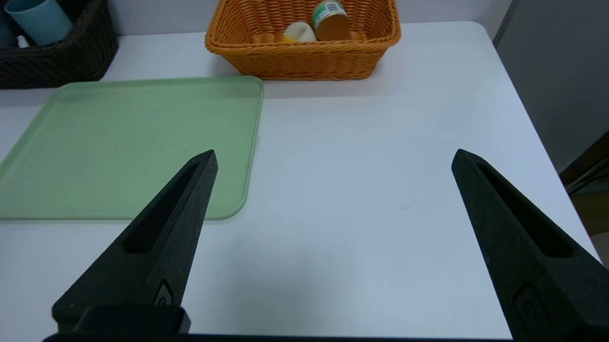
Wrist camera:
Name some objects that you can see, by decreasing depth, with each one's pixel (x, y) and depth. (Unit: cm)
1. orange wicker basket: [248, 33], 58.2 cm
2. black wicker basket: [86, 53], 52.2 cm
3. white and yellow object: [297, 31], 52.2 cm
4. green tray: [99, 150], 46.6 cm

